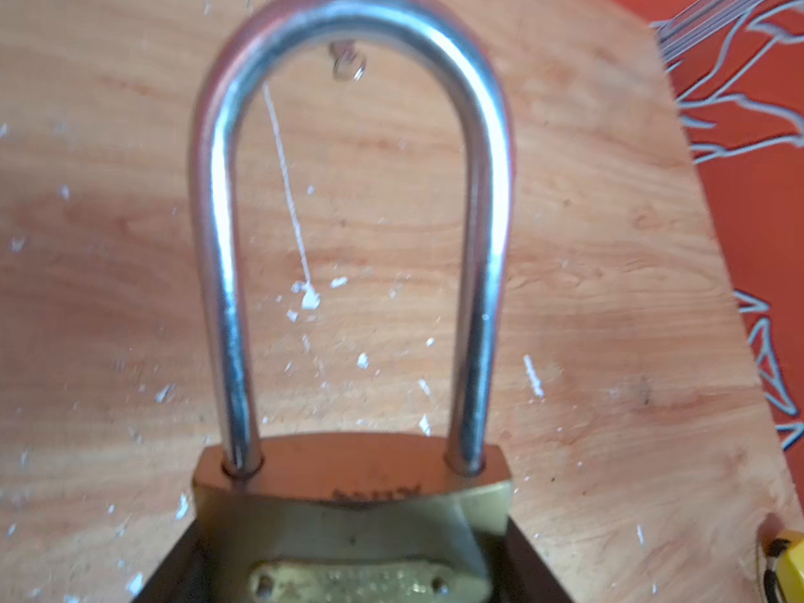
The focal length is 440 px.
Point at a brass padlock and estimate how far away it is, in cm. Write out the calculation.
Position in the image: (300, 500)
Opposite edges: (207, 324), (496, 324)
Apparent size = 496 − 207 = 289 px
Actual size ≈ 4.6 cm
Depth = focal length × actual size / apparent size = 440 × 4.6 / 289 = 7.0 cm
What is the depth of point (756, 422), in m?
0.45
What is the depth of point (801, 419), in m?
0.52
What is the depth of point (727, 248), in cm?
58.1
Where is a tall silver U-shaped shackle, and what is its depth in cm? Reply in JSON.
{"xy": [343, 7], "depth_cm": 5.5}
